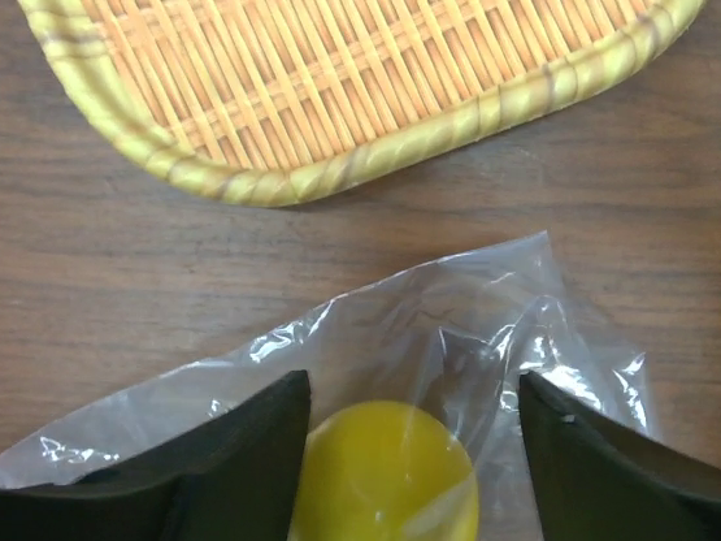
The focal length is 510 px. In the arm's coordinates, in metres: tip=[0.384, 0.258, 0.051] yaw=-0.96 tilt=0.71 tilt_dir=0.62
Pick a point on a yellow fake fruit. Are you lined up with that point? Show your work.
Yellow fake fruit: pixel (382, 539)
Going straight down, the gripper lands at: (414, 354)
Offset right in the picture ~ -0.008 m
Offset up in the picture ~ -0.036 m
Picture right, in the arm's axes = (cos(yaw), sin(yaw)) = (cos(-0.96), sin(-0.96)) = (0.574, -0.819)
Picture up, in the arm's axes = (-sin(yaw), cos(yaw)) = (0.819, 0.574)
Move = offset right * picture right + offset up * picture up = -0.008 * (0.574, -0.819) + (-0.036) * (0.819, 0.574) = (-0.034, -0.014) m
Goal = tip + move = (0.384, 0.258) + (-0.034, -0.014) = (0.350, 0.244) m
Distance to move = sqrt((-0.034)**2 + (-0.014)**2) = 0.037 m
Lined up (within 0.02 m)? 0.037 >= 0.02, so no
